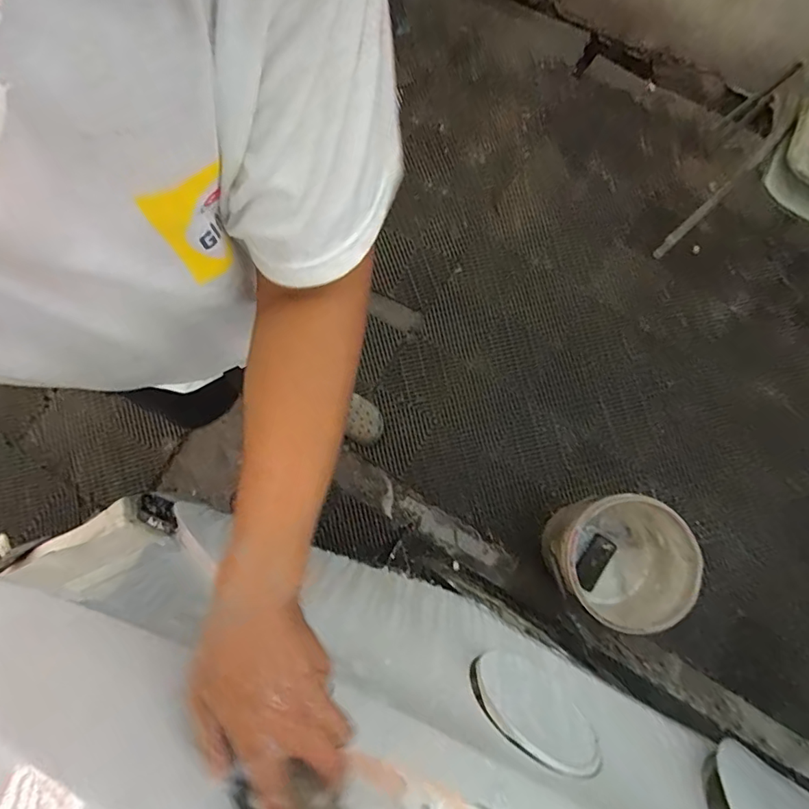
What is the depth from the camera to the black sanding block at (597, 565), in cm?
131.2
